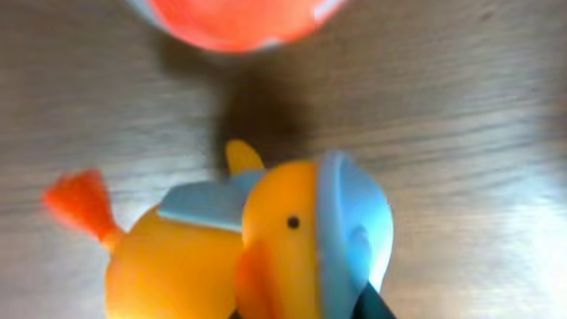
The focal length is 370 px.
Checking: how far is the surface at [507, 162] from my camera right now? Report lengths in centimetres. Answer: Its depth is about 12.3 cm.
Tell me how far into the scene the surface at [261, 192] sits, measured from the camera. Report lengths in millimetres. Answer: Estimated at 89 mm.
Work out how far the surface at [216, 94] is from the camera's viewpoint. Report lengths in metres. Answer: 0.126 m.
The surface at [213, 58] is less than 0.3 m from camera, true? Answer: Yes
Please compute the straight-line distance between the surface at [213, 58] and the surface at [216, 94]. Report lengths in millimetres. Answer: About 12 mm apart.
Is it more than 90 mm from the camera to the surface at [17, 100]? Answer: Yes
